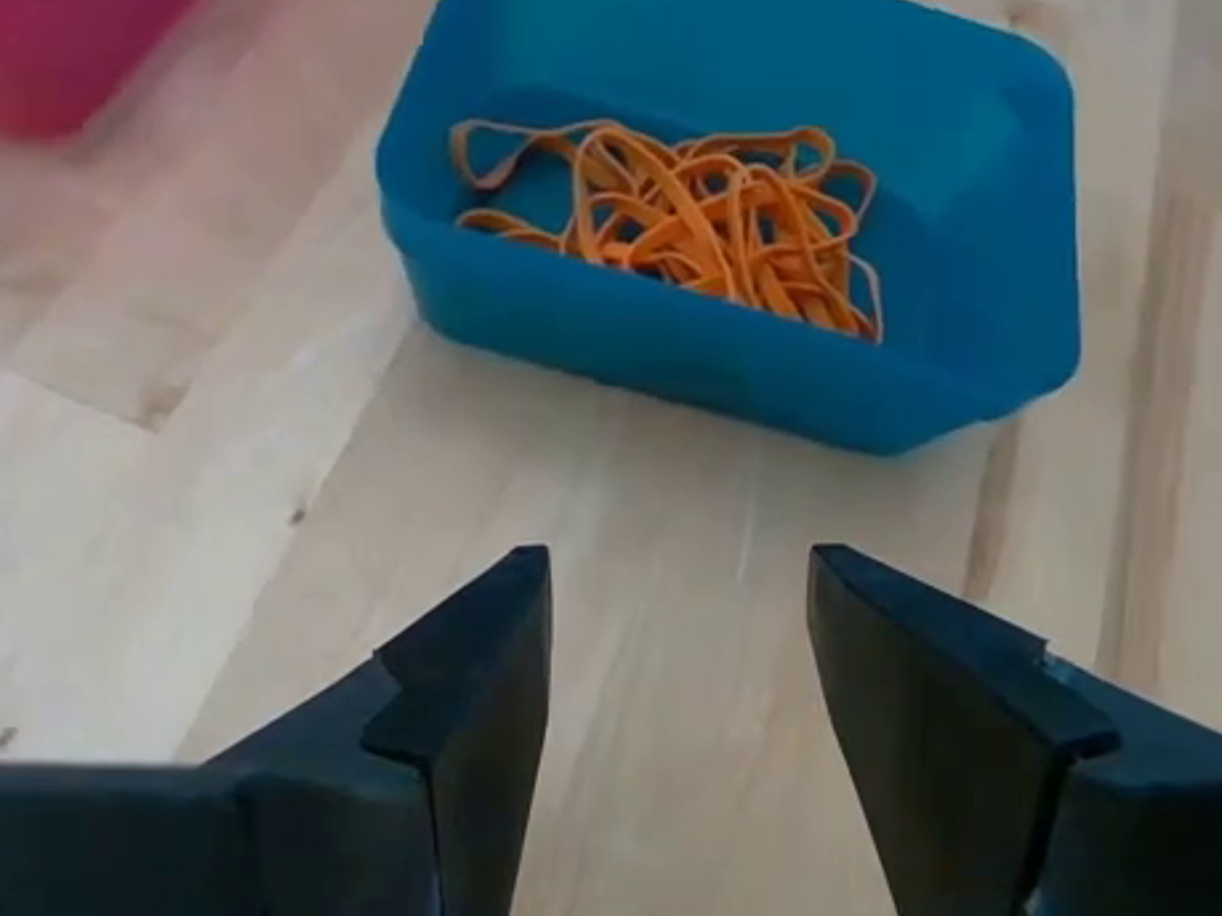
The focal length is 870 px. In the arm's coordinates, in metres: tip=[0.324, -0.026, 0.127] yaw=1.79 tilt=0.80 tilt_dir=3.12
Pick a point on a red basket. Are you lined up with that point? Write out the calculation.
Red basket: pixel (17, 38)
Spot straight below the gripper: (525, 722)
Error right in the image ≈ -0.147 m
Error up in the image ≈ 0.164 m
Image right, in the arm's axes = (cos(yaw), sin(yaw)) = (cos(1.79), sin(1.79)) = (-0.217, 0.976)
Image up, in the arm's axes = (-sin(yaw), cos(yaw)) = (-0.976, -0.217)
Move = error right × image right + error up × image up = -0.147 × (-0.217, 0.976) + 0.164 × (-0.976, -0.217) = (-0.128, -0.179) m
New position = tip + move = (0.324, -0.026) + (-0.128, -0.179) = (0.196, -0.205) m
Distance to move = √((-0.128)² + (-0.179)²) = 0.220 m
Lined up (within 0.02 m)? 0.220 ≥ 0.02, so no
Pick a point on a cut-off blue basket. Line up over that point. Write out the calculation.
Cut-off blue basket: pixel (690, 49)
Spot straight below the gripper: (525, 722)
Error right in the image ≈ 0.043 m
Error up in the image ≈ 0.210 m
Image right, in the arm's axes = (cos(yaw), sin(yaw)) = (cos(1.79), sin(1.79)) = (-0.217, 0.976)
Image up, in the arm's axes = (-sin(yaw), cos(yaw)) = (-0.976, -0.217)
Move = error right × image right + error up × image up = 0.043 × (-0.217, 0.976) + 0.210 × (-0.976, -0.217) = (-0.214, -0.004) m
New position = tip + move = (0.324, -0.026) + (-0.214, -0.004) = (0.110, -0.030) m
Distance to move = √((-0.214)² + (-0.004)²) = 0.214 m
Lined up before the move (within 0.02 m)? 0.214 ≥ 0.02, so no
